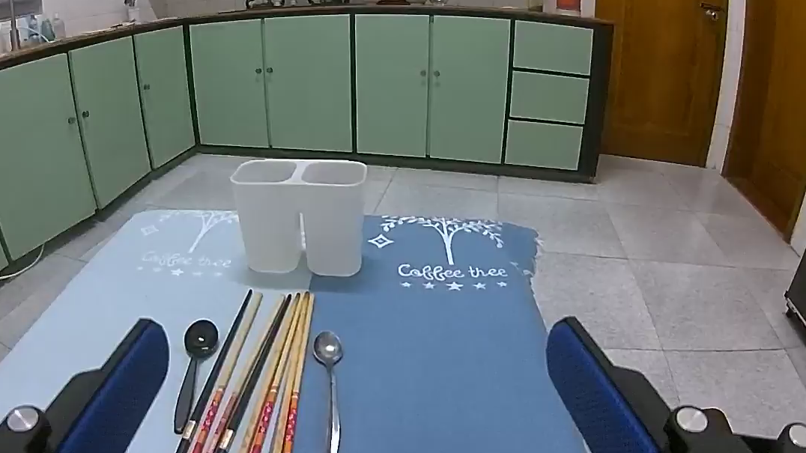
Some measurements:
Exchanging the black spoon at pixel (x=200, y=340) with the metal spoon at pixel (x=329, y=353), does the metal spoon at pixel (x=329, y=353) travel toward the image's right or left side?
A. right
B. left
B.
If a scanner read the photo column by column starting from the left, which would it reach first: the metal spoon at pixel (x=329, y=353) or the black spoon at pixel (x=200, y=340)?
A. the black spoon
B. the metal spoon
A.
